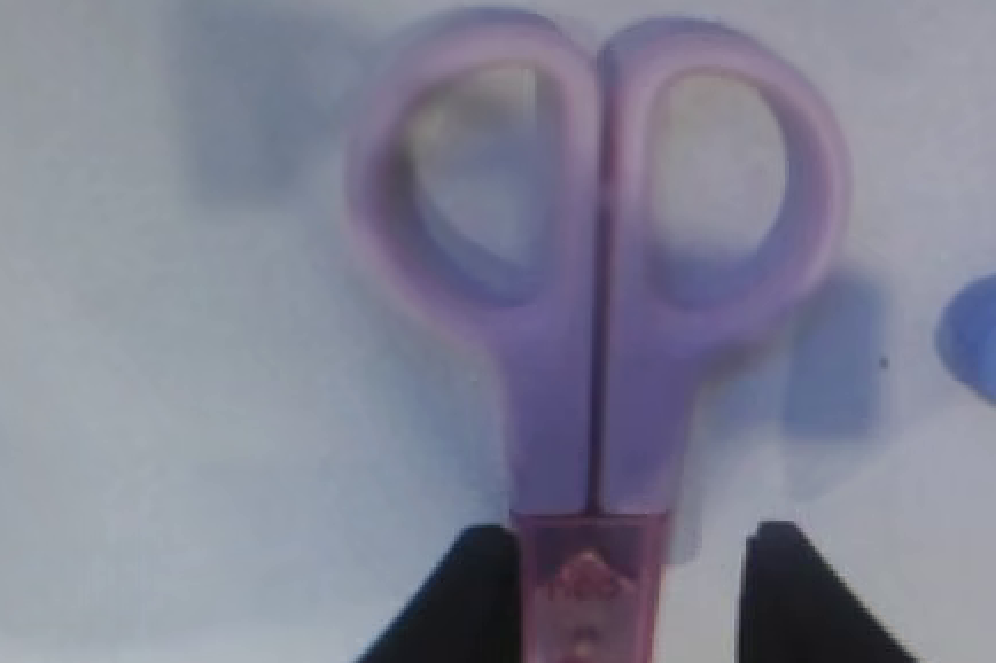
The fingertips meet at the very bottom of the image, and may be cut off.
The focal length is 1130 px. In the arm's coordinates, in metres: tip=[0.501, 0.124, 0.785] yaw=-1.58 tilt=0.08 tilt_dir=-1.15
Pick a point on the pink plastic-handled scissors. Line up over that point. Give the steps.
Pink plastic-handled scissors: at (602, 361)
Going straight down, the gripper lands at: (627, 574)
Offset right in the image ≈ -0.002 m
Offset up in the image ≈ 0.025 m
Image right, in the arm's axes = (cos(yaw), sin(yaw)) = (cos(-1.58), sin(-1.58)) = (-0.009, -1.000)
Image up, in the arm's axes = (-sin(yaw), cos(yaw)) = (1.000, -0.009)
Move = offset right × image right + offset up × image up = -0.002 × (-0.009, -1.000) + 0.025 × (1.000, -0.009) = (0.025, 0.002) m
Goal = tip + move = (0.501, 0.124) + (0.025, 0.002) = (0.526, 0.126) m
Length of the move = √(0.025² + 0.002²) = 0.025 m
Lined up already (within 0.02 m)? 0.025 ≥ 0.02, so no
